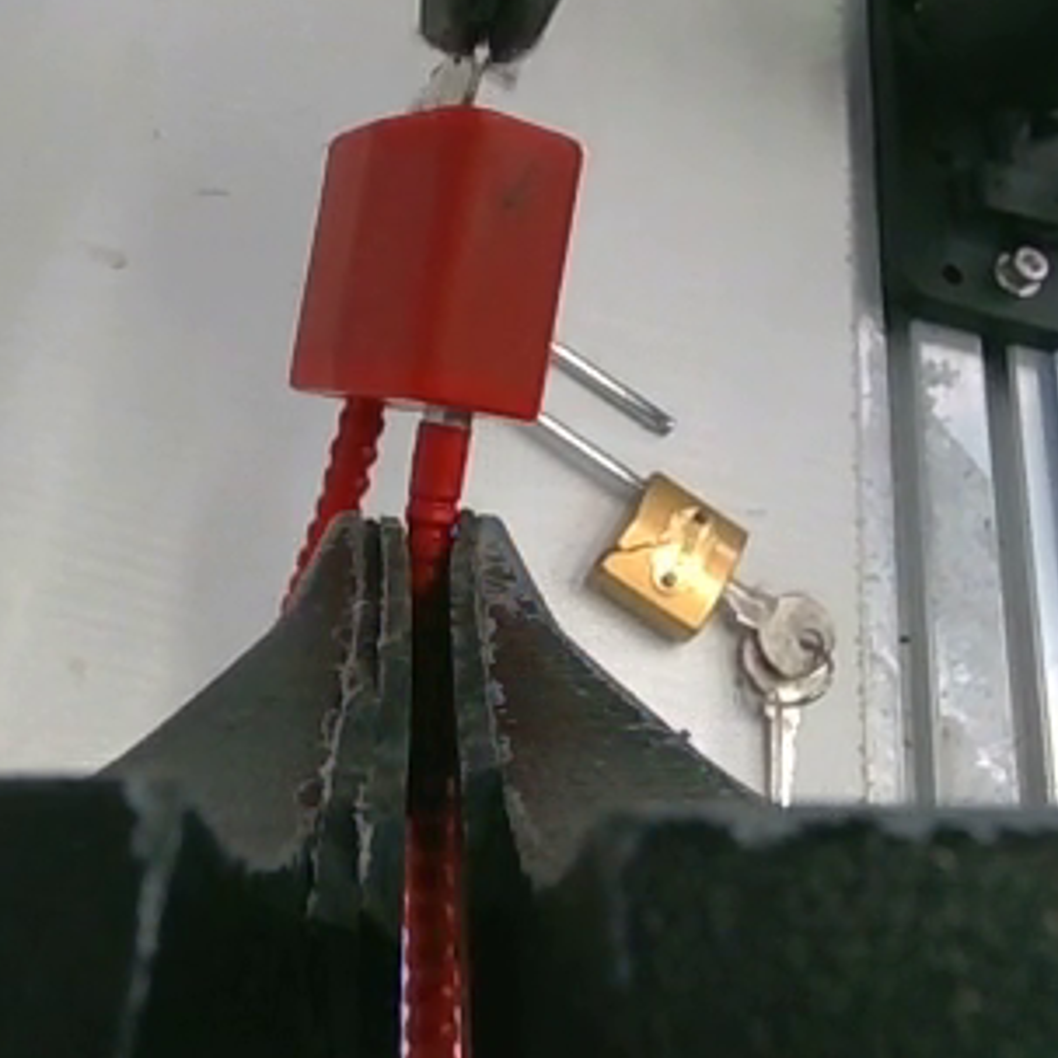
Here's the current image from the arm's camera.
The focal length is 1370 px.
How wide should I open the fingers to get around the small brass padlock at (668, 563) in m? 0.025 meters.
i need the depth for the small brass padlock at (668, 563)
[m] 0.301 meters.
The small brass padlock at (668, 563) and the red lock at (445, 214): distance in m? 0.183 meters.
